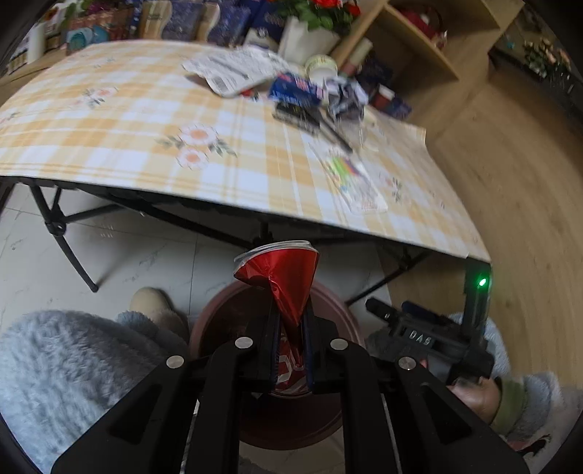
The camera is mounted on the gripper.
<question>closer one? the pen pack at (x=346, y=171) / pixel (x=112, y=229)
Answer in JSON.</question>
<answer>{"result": "pen pack at (x=346, y=171)"}</answer>
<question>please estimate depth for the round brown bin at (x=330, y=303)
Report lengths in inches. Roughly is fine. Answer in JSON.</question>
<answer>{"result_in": 14}</answer>
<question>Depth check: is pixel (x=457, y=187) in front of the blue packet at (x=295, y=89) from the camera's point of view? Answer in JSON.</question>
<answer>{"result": false}</answer>
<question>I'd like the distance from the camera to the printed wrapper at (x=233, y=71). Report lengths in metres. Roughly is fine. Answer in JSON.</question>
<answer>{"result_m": 0.25}</answer>
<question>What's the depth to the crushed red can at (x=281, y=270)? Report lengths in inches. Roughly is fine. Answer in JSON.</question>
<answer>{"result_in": 4}</answer>
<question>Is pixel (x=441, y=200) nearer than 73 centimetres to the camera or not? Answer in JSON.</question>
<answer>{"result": true}</answer>
